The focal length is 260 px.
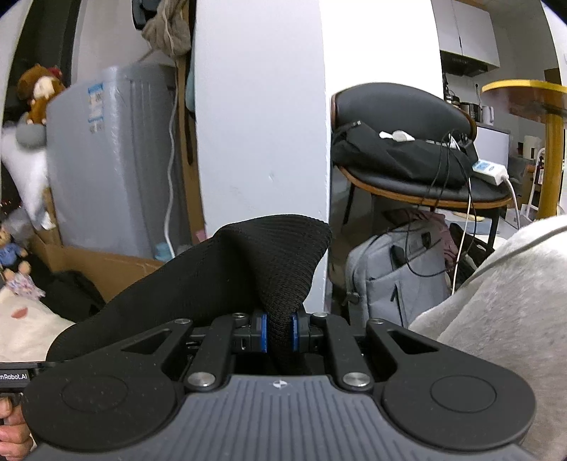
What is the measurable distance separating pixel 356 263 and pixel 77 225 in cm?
89.6

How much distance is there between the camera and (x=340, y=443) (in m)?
0.038

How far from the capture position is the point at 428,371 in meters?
0.055

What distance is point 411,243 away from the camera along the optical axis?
0.552 metres

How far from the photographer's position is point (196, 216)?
89.4 cm

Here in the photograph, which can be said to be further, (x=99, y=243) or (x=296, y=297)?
(x=99, y=243)

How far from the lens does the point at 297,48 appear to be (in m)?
0.330

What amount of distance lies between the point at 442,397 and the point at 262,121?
1.379 feet

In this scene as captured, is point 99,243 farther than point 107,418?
Yes

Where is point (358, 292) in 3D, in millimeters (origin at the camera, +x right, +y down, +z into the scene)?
(149, 102, 493)

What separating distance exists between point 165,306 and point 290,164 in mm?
329

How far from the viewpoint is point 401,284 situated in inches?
19.96

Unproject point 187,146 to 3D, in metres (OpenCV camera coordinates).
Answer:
(-0.288, -0.287, 0.739)

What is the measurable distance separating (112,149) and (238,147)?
0.432 m

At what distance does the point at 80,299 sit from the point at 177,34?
89.8 cm

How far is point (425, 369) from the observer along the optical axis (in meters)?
0.055

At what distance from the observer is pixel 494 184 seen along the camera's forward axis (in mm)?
470

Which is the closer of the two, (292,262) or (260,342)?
(260,342)

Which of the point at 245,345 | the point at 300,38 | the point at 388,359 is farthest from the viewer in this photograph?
the point at 300,38

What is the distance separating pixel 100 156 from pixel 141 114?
176 mm

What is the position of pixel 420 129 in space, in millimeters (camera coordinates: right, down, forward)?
(460, -365, 735)

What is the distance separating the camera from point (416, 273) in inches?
20.94

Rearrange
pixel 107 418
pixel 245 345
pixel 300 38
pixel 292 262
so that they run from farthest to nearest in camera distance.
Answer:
pixel 300 38 > pixel 292 262 > pixel 245 345 > pixel 107 418
